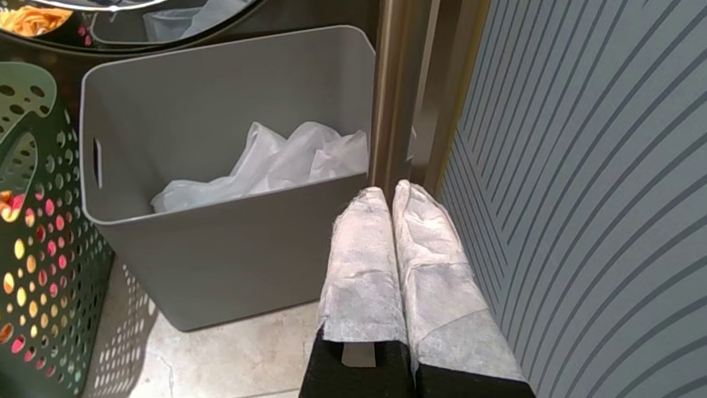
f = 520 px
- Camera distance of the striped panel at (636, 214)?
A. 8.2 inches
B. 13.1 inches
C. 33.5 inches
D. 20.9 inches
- A
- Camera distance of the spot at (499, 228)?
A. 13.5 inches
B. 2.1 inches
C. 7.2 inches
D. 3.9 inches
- A
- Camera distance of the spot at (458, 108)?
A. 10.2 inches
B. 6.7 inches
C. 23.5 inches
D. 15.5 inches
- D
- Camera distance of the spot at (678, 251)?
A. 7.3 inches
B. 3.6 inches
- A
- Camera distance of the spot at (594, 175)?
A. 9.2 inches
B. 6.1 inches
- A
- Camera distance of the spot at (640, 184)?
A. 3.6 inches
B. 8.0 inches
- B
